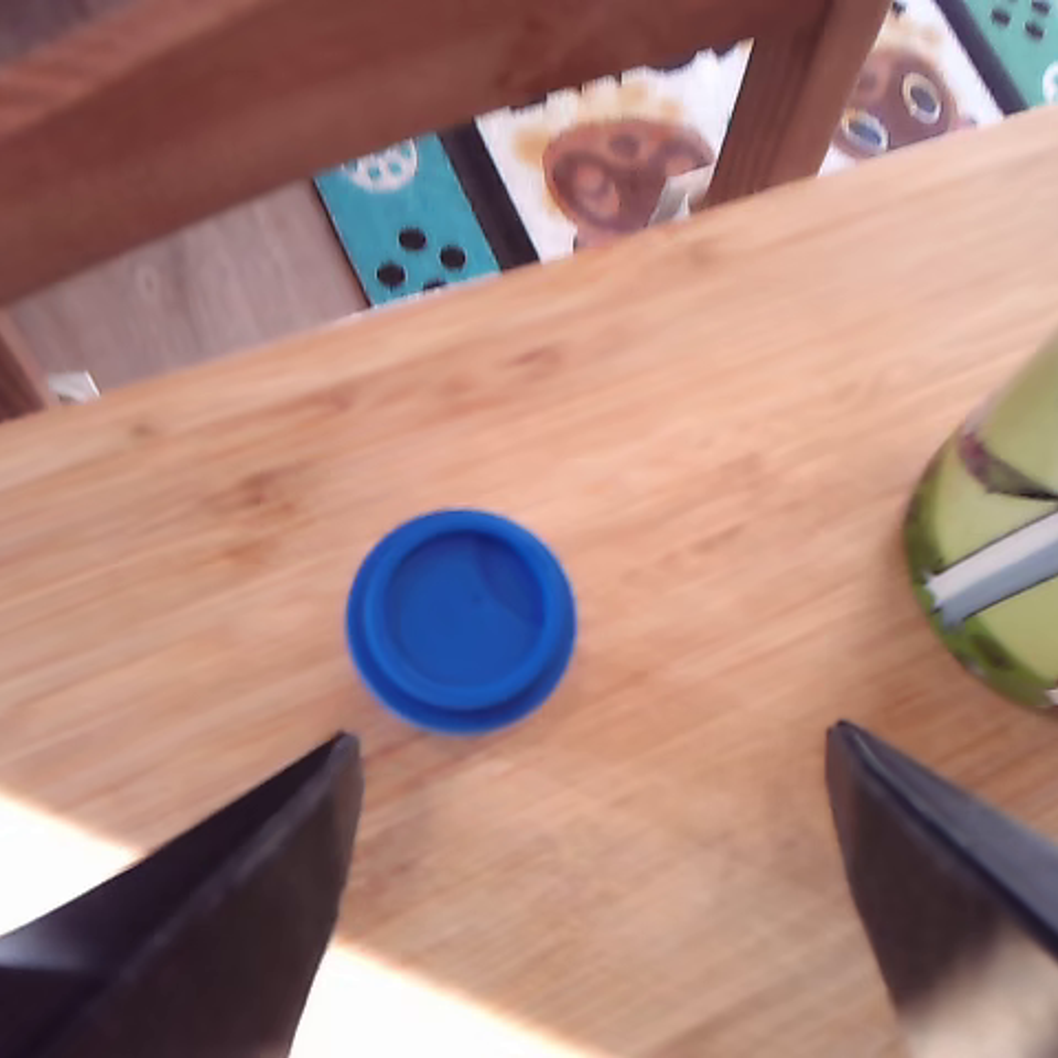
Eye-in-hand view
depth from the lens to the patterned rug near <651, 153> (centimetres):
113.3
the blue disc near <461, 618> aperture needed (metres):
0.037
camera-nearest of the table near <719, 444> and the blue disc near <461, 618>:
blue disc
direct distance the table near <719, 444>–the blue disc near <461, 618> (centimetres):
9.0
